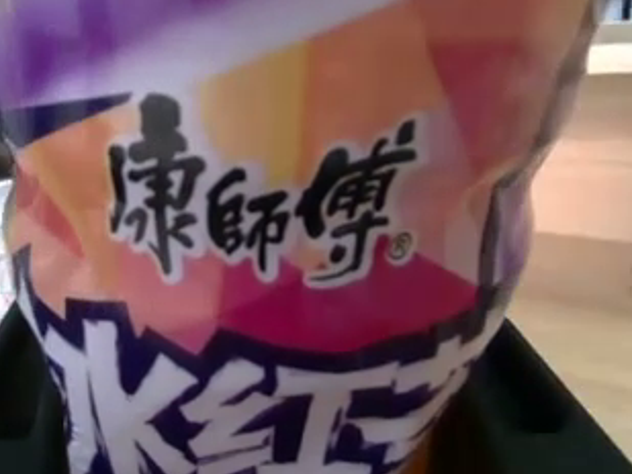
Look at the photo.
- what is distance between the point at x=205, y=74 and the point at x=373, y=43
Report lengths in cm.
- ~1.3 centimeters
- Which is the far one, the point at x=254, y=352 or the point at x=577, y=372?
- the point at x=577, y=372
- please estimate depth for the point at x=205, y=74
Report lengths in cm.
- ~5.1 centimeters
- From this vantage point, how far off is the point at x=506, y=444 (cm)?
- ~8.1 centimeters
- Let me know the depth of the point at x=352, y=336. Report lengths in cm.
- ~6.4 centimeters
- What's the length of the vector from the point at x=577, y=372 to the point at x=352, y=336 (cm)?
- ~39.8 centimeters
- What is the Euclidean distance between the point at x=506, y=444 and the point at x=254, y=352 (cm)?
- ~3.6 centimeters
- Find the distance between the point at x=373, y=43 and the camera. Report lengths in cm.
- ~5.2 centimeters
